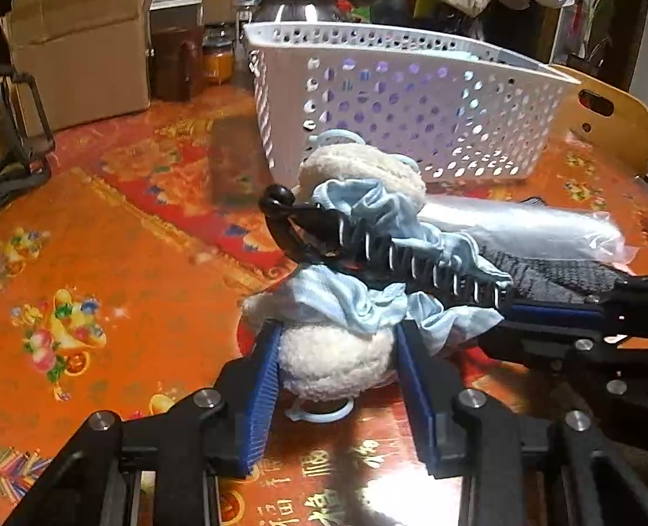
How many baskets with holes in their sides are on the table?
There is one basket with holes in its sides.
Could you check if the perforated white plastic basket at pixel (407, 99) is closer to the camera than 400 mm? (yes/no)
yes
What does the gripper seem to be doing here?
Picking up hair accessories
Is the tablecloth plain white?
No, it is orange and red with colourful patterns.
please estimate depth for the spot at pixel (54, 275)
Give it in millimeters. Use a full sentence.
Relative to the camera, the spot at pixel (54, 275) sits at a depth of 202 mm.
How far away from the viewer does the surface at (381, 101) sit (millimeters)? Use a full sentence.
The range from the camera to the surface at (381, 101) is 226 mm.
